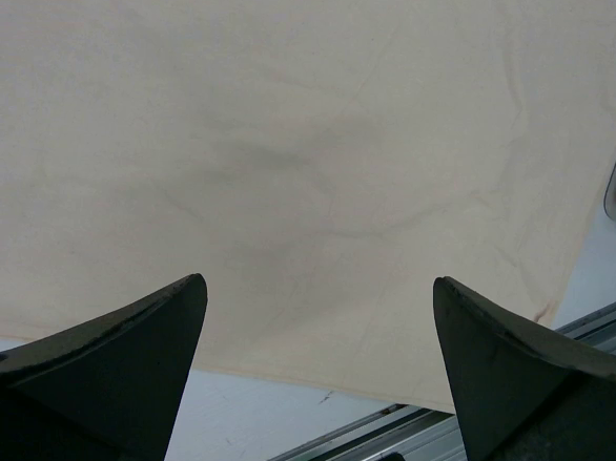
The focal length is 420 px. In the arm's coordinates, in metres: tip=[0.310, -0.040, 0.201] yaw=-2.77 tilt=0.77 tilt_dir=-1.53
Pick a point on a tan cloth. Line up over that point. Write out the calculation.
Tan cloth: pixel (326, 147)
Going straight down, the gripper lands at: (262, 220)
Offset right in the picture ~ 0.052 m
Offset up in the picture ~ 0.057 m
Picture right, in the arm's axes = (cos(yaw), sin(yaw)) = (cos(-2.77), sin(-2.77)) = (-0.932, -0.363)
Picture up, in the arm's axes = (-sin(yaw), cos(yaw)) = (0.363, -0.932)
Move = offset right * picture right + offset up * picture up = 0.052 * (-0.932, -0.363) + 0.057 * (0.363, -0.932) = (-0.028, -0.072) m
New position = tip + move = (0.310, -0.040) + (-0.028, -0.072) = (0.282, -0.112) m
Length of the move = sqrt((-0.028)**2 + (-0.072)**2) = 0.077 m
Lined up before moving (within 0.02 m)? 0.077 >= 0.02, so no
